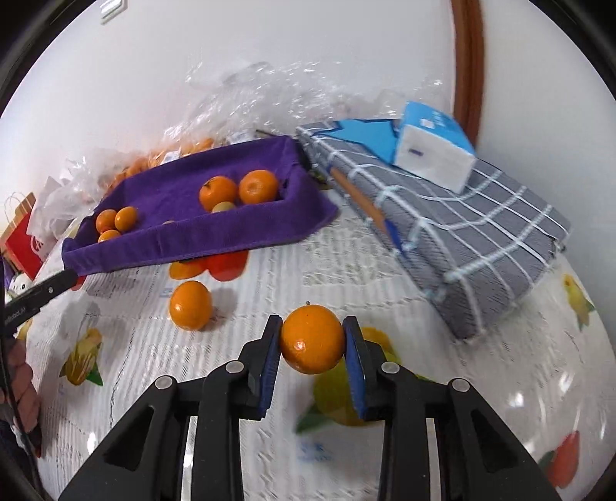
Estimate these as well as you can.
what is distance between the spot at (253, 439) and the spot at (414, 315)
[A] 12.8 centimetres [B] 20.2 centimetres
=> A
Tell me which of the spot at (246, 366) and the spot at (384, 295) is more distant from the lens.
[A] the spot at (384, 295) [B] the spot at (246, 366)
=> A
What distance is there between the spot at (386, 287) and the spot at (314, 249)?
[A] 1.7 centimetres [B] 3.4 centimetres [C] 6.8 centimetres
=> C
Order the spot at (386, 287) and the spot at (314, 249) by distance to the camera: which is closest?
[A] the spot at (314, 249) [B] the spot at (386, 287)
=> B
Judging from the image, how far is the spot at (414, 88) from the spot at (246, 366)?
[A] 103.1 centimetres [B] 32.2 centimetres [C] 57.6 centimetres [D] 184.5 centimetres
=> C
